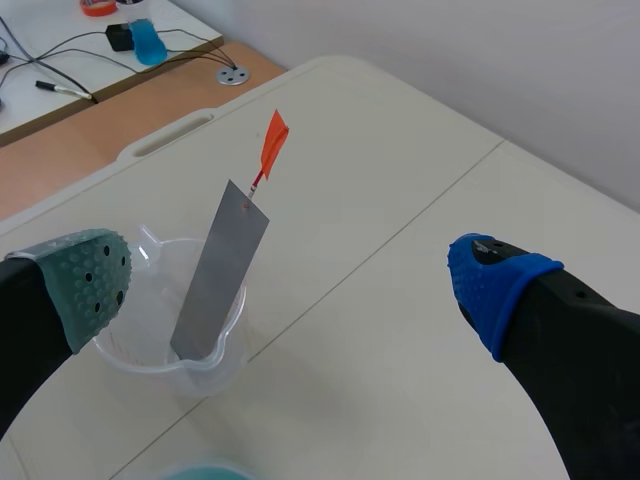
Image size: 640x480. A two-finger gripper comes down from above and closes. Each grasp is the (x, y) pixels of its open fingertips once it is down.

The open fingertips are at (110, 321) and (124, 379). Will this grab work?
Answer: No

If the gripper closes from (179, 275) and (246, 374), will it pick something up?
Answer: Yes

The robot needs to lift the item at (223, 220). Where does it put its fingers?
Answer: [[173, 277], [253, 374]]

